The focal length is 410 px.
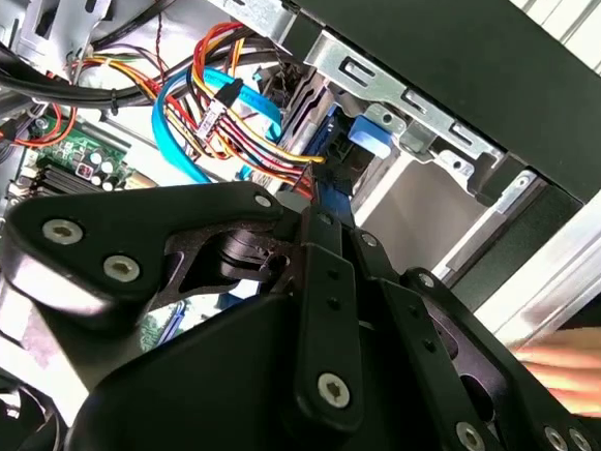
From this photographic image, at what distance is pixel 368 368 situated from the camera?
0.08 m

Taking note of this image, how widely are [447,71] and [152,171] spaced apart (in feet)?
0.79

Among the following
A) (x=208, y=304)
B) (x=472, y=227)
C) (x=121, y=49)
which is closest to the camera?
(x=472, y=227)

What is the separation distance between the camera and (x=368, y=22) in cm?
12.5

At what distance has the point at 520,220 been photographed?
16.1 cm

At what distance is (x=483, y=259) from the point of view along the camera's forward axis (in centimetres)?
16.9

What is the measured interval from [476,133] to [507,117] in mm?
11

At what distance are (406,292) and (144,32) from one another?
264 millimetres

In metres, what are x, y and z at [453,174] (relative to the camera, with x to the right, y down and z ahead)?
(0.064, -0.021, 0.171)

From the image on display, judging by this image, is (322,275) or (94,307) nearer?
(94,307)

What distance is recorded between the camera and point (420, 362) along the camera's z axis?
3.11 inches

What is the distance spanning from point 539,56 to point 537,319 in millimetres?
366

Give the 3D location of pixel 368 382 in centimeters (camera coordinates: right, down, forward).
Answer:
(1.3, 3.0, 7.9)

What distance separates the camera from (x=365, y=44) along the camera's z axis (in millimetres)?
129

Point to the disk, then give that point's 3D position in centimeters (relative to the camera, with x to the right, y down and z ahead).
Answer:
(368, 141), at (2.6, -3.2, 15.5)

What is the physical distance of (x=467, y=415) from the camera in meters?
0.07

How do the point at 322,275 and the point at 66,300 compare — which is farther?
the point at 322,275

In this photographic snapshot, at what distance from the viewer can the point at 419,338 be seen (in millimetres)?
86
